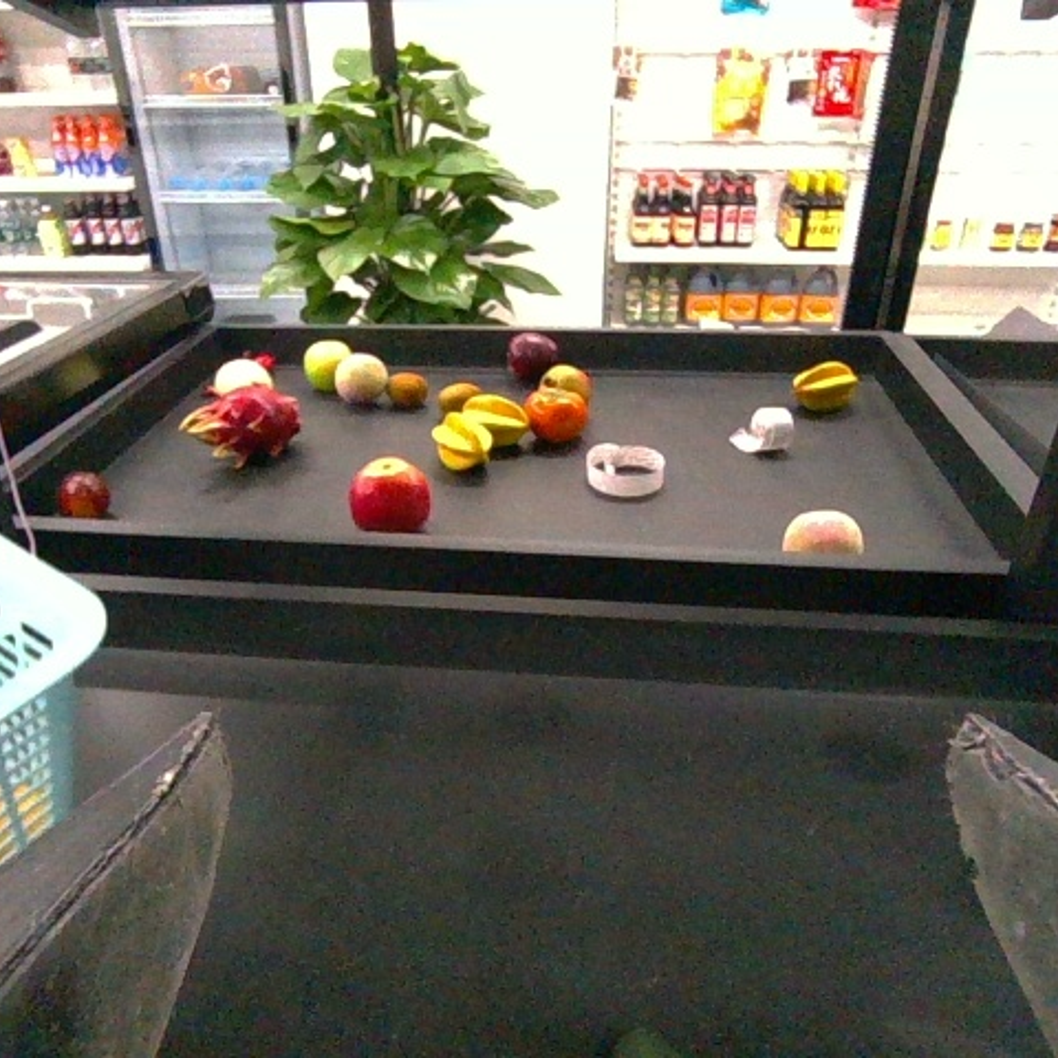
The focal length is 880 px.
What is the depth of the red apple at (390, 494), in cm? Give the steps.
True size: about 9.2 cm
Edges: (349, 492), (430, 496)
Size in pixels = sqrt((430 - 349)^2 + (496 - 492)^2) = 81 px
Distance = focal length * true size / size in pixels = 880 * 9.2 / 81 = 100.0 cm
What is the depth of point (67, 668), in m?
0.400
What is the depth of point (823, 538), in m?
0.887
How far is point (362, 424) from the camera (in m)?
1.283
